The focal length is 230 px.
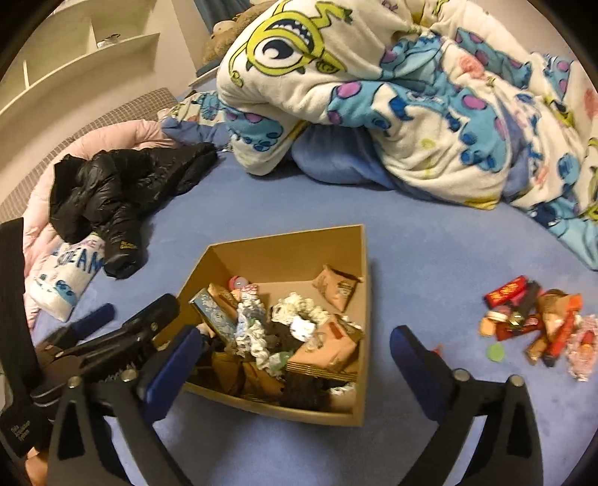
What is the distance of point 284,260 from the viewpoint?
276 mm

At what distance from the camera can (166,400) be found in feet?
0.209

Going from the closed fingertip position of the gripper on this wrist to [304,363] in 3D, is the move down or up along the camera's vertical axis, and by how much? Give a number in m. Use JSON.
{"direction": "down", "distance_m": 0.037}

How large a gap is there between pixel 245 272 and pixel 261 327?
12.6cm

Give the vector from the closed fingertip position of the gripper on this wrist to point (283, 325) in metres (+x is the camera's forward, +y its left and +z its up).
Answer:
(0.066, 0.011, -0.023)

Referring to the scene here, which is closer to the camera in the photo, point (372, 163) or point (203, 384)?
point (203, 384)

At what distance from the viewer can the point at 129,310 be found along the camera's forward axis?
35.8 centimetres

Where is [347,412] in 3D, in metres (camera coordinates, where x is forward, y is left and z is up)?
(0.163, -0.046, -0.134)

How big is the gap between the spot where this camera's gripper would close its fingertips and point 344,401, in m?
0.108

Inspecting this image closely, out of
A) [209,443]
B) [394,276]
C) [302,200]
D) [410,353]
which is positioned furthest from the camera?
[302,200]

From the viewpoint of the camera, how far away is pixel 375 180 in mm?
385

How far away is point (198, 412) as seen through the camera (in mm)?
195

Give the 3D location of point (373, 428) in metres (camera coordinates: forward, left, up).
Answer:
(0.147, -0.067, -0.145)

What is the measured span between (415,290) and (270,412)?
0.197 meters

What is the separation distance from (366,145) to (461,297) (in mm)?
300

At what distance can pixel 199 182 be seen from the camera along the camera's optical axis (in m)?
0.773

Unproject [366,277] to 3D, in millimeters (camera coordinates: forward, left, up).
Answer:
(175, -56, -15)

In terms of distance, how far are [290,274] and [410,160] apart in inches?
10.06

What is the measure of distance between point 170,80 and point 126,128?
2.136 ft

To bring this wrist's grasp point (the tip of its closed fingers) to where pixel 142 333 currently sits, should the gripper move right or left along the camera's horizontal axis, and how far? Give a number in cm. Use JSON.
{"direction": "left", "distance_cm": 8.4}

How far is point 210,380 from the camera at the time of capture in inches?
8.03

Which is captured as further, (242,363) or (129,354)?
(242,363)

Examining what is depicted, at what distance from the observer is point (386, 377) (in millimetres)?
178

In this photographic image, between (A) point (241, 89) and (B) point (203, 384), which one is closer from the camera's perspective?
(B) point (203, 384)

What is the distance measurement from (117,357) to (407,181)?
1.326 feet

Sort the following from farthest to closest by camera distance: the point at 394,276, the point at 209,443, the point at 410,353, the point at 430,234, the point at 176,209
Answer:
the point at 176,209, the point at 430,234, the point at 394,276, the point at 209,443, the point at 410,353

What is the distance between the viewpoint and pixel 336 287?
238 millimetres
